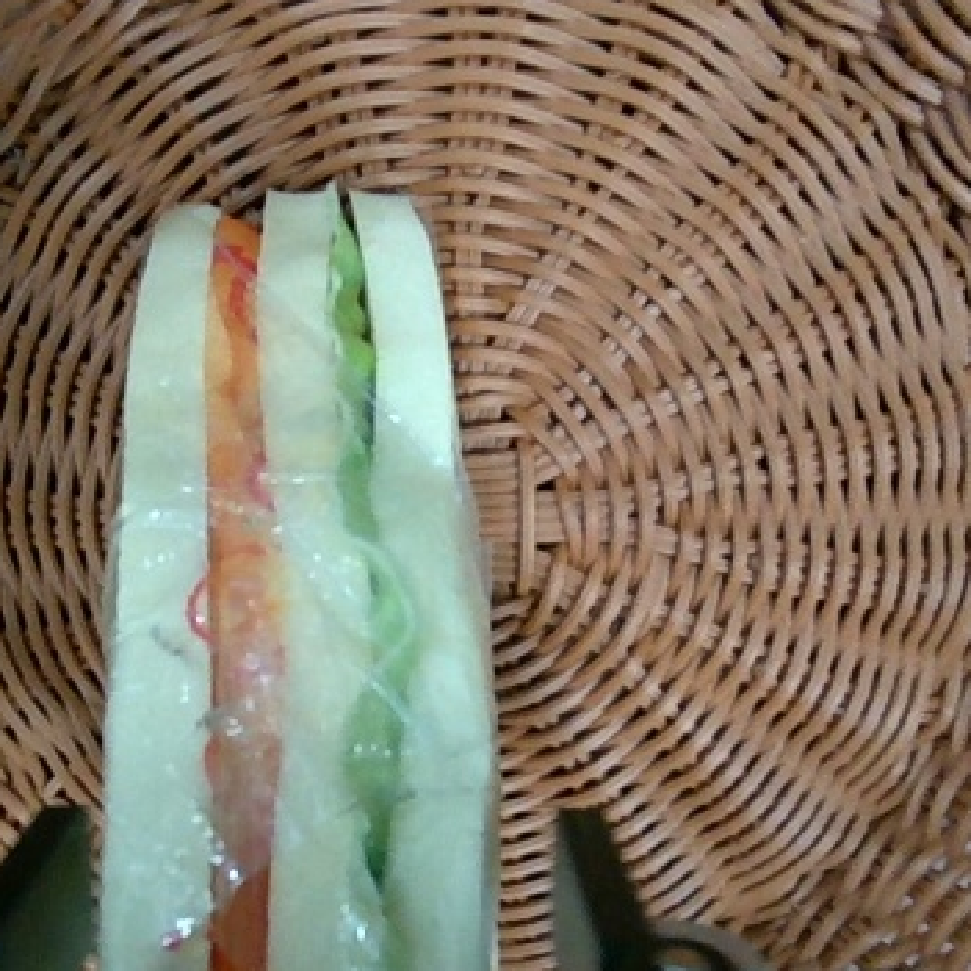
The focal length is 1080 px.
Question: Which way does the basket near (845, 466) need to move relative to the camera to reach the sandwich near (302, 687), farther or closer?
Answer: closer

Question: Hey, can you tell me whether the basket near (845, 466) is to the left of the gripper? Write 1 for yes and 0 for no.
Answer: 0

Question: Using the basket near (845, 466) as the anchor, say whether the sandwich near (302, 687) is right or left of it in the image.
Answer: left

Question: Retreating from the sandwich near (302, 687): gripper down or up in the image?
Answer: down

